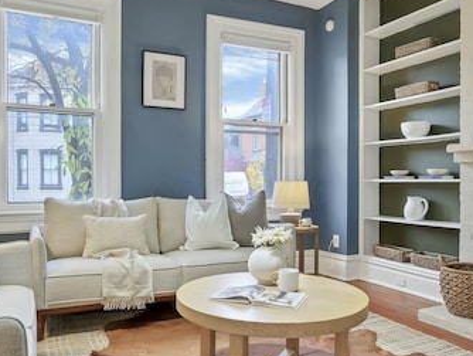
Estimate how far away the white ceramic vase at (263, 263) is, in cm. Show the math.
Endpoints: (266, 246), (266, 285)
Real span: about 19.9 cm
Span in pixels = 285 - 246 = 39 px
Focal length: about 450 px
Distance from the camera = focal length * real span / span in pixels = 450 * 19.9 / 39 = 229.6 cm
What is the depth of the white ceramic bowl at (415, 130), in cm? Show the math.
Endpoints: (400, 129), (430, 127)
Real span: about 26.8 cm
Span in pixels = sqrt((430 - 400)^2 + (129 - 127)^2) = 30 px
Distance from the camera = focal length * real span / span in pixels = 450 * 26.8 / 30 = 402.0 cm
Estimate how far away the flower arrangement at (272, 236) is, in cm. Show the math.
Endpoints: (251, 237), (292, 235)
Real span: about 21.4 cm
Span in pixels = sqrt((292 - 251)^2 + (237 - 235)^2) = 41 px
Distance from the camera = focal length * real span / span in pixels = 450 * 21.4 / 41 = 234.9 cm
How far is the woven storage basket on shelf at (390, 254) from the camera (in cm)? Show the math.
Endpoints: (372, 249), (410, 256)
Real span: about 35.1 cm
Span in pixels = sqrt((410 - 372)^2 + (256 - 249)^2) = 39 px
Distance from the camera = focal length * real span / span in pixels = 450 * 35.1 / 39 = 405.0 cm
